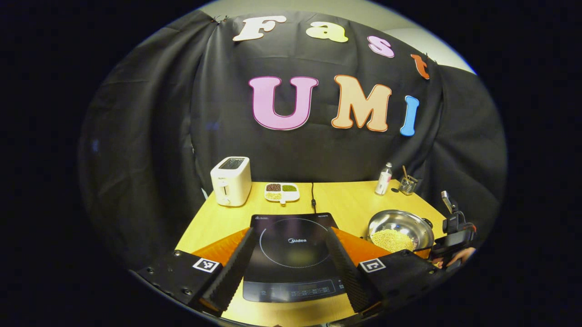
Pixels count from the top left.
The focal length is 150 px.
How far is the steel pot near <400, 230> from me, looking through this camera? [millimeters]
About 370 millimeters.
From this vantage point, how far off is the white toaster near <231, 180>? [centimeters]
The white toaster near <231, 180> sits about 48.8 centimeters away.
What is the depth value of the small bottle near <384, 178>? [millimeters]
It's 600 millimeters away.
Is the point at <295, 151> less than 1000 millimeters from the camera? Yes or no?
Yes.
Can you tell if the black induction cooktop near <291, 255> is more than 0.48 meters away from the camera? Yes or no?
No.
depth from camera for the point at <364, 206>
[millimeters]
Maybe 553 millimeters.
